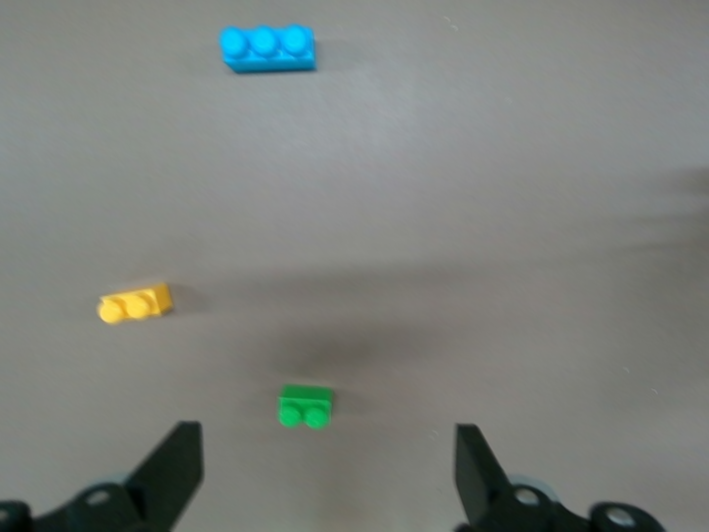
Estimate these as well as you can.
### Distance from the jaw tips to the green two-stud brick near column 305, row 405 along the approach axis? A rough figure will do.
0.35 meters.

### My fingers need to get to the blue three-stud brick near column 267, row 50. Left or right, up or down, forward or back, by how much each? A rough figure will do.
0.08 meters to the left, 0.26 meters up and 0.30 meters forward to reach the blue three-stud brick near column 267, row 50.

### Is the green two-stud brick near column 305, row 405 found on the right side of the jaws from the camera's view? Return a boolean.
False

